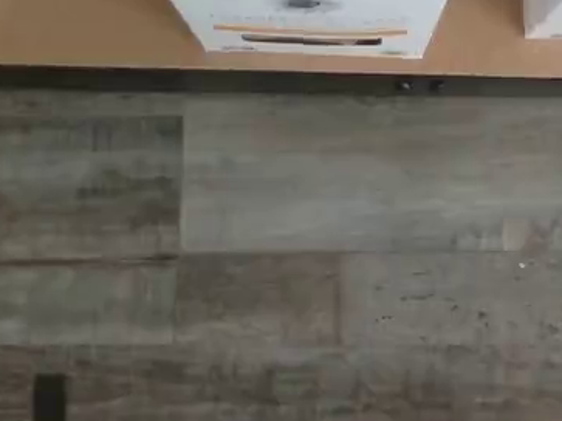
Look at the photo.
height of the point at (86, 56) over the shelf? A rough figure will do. 0 mm
